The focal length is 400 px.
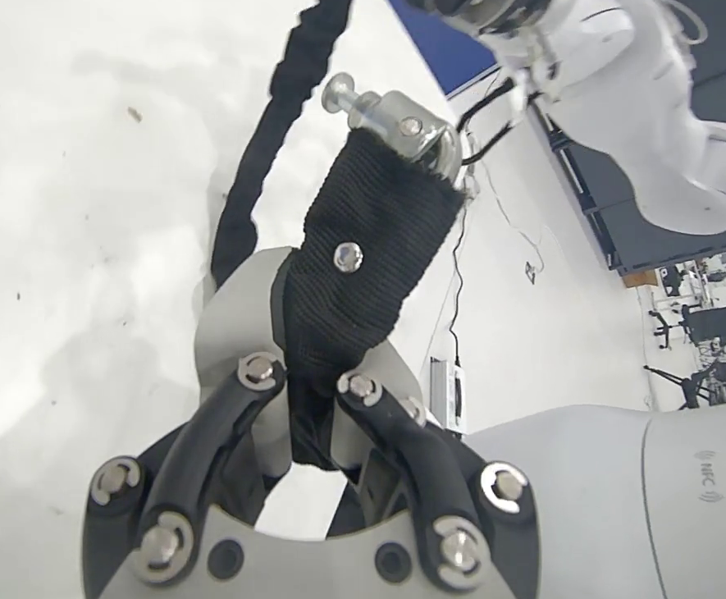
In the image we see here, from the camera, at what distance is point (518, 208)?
9.417 feet

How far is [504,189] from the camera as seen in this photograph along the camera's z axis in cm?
275.3

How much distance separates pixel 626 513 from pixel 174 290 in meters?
0.352

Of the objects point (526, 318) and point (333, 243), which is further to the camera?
point (526, 318)

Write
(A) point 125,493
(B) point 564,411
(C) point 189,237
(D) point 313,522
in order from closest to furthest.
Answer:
(A) point 125,493 < (C) point 189,237 < (D) point 313,522 < (B) point 564,411

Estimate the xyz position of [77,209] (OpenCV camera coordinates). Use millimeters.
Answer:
(-158, -50, 195)

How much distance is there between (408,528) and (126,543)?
0.046 meters

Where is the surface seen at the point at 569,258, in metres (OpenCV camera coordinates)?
(1.725, -0.350, 3.479)

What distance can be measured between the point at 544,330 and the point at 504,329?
0.591 meters

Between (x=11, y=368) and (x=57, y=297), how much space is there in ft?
0.130

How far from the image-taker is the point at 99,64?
0.222m

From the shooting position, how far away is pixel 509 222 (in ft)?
8.775

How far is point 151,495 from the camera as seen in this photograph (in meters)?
0.062

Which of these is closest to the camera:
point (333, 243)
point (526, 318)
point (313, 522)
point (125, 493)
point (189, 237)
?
point (125, 493)

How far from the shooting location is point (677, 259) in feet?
13.653

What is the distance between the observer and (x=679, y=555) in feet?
0.885

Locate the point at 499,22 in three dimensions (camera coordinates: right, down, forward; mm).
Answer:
(92, -185, 261)

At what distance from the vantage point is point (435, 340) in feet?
5.370

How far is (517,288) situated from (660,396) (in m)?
3.353

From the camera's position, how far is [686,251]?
13.361 ft

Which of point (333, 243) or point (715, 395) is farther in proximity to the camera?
point (715, 395)

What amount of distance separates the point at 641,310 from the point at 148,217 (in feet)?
20.089

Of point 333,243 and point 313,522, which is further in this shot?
point 313,522
